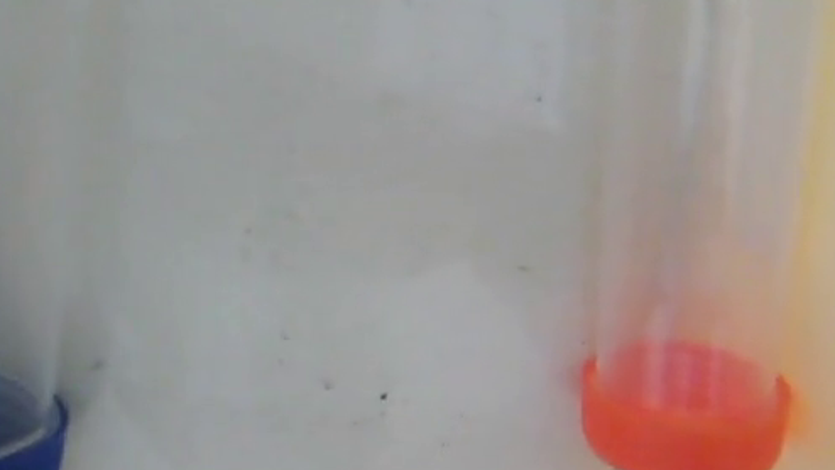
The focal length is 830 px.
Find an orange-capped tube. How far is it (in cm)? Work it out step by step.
Pixel: (712, 58)
Opposite edges: (600, 227), (795, 237)
Size in the image = √((795 − 600)² + (237 − 227)²) = 195 px
Real size ≈ 3.4 cm
Distance from the camera = focal length × real size ÷ size in the image = 830 × 3.4 ÷ 195 = 14.5 cm
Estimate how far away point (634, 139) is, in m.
0.137
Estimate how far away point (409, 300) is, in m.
0.146
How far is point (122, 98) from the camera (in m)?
0.127
